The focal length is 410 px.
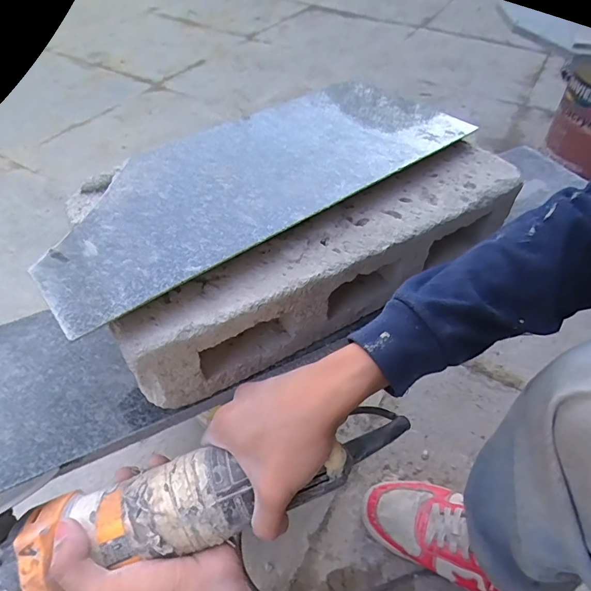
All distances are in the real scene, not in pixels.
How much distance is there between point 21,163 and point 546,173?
132.9 centimetres

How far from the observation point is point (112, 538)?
0.260m

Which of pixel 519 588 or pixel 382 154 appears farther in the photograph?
pixel 519 588

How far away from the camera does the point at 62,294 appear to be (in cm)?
26.8

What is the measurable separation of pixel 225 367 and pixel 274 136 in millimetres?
236

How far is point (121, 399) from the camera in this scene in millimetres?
348

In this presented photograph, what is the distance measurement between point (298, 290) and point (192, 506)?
162 mm

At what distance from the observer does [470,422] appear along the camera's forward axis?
2.327 ft

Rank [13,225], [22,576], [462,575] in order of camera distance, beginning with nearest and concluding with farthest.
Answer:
[22,576], [462,575], [13,225]

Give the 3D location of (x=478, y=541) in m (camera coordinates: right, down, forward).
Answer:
(0.199, 0.267, 0.450)

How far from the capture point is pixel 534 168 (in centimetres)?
61.2

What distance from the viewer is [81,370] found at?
36.5 cm

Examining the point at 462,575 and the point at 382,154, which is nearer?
the point at 382,154

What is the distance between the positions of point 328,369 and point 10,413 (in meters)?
0.272

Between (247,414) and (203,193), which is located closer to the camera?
(247,414)

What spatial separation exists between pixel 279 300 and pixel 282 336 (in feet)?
0.203

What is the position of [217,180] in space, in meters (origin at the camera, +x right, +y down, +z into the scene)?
(-0.068, -0.100, 0.360)

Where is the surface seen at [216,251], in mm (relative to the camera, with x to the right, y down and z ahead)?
(-57, -31, 295)

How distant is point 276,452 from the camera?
0.816ft

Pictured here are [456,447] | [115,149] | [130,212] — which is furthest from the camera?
[115,149]

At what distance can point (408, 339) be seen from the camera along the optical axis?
250 mm

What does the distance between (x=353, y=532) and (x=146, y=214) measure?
1.725 feet

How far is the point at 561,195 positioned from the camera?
27.4 centimetres
